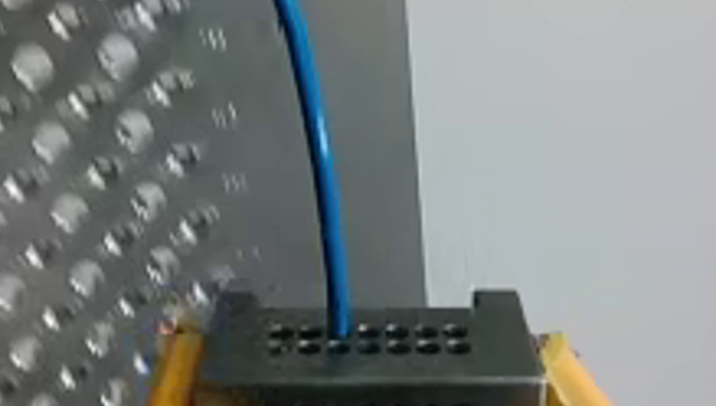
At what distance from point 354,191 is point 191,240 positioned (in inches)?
1.81

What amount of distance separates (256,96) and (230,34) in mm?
17

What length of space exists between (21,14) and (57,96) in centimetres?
2.1

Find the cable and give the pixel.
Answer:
(308,106)

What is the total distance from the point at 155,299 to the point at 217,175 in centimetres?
4.0

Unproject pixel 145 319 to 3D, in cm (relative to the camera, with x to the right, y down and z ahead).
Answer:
(-5.9, 3.2, 27.0)

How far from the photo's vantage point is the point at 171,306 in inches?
10.64

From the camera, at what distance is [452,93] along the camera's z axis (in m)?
0.459

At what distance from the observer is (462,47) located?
44.3 cm

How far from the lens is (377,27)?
9.81 inches

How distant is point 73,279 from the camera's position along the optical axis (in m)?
0.261

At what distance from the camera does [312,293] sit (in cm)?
27.8

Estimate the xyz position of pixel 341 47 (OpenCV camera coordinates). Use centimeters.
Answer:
(-0.4, -3.9, 24.9)

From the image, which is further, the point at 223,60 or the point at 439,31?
the point at 439,31

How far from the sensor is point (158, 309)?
270 millimetres

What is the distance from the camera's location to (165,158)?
25.2 cm
